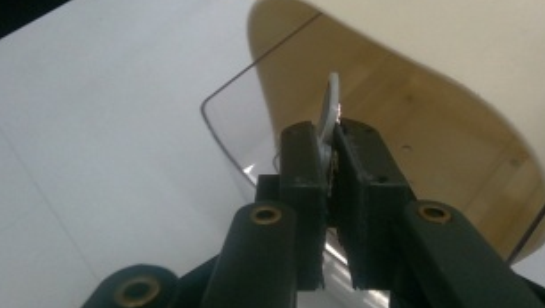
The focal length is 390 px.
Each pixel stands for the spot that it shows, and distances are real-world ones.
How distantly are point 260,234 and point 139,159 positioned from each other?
307 mm

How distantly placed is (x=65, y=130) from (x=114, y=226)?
0.407 feet

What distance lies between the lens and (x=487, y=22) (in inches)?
3.94

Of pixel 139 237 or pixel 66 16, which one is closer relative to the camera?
pixel 139 237

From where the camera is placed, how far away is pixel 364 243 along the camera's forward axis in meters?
0.07

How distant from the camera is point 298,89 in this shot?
0.20 metres

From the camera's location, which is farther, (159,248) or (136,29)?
(136,29)

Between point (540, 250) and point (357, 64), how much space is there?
0.19 m

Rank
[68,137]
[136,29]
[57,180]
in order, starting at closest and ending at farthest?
1. [57,180]
2. [68,137]
3. [136,29]

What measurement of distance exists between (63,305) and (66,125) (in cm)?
17.1

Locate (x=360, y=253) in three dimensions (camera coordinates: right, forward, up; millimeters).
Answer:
(17, 76, -19)

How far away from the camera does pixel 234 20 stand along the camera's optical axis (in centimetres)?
43.4

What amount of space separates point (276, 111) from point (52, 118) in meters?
0.29

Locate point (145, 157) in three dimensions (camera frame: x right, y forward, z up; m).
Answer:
(-0.113, 0.351, -0.003)

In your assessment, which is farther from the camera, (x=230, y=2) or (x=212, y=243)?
(x=230, y=2)

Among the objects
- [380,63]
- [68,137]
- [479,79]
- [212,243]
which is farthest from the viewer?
[68,137]

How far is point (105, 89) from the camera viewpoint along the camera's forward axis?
40.0 cm

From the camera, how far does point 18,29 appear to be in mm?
468

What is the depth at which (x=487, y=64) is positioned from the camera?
0.303ft

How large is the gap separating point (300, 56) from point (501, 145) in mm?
201

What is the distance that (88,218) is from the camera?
32.6 centimetres

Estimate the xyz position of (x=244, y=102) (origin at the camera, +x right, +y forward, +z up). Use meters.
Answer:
(-0.012, 0.179, 0.024)

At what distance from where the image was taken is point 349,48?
8.58 inches
